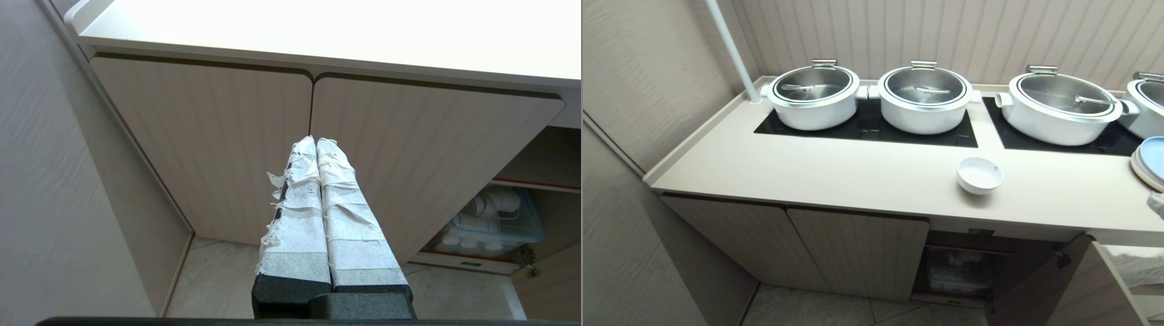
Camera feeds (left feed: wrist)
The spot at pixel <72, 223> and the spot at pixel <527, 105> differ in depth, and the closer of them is the spot at pixel <527, 105>.
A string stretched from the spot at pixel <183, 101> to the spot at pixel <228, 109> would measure 91 millimeters.
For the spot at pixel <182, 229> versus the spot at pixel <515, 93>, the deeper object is the spot at pixel <182, 229>.
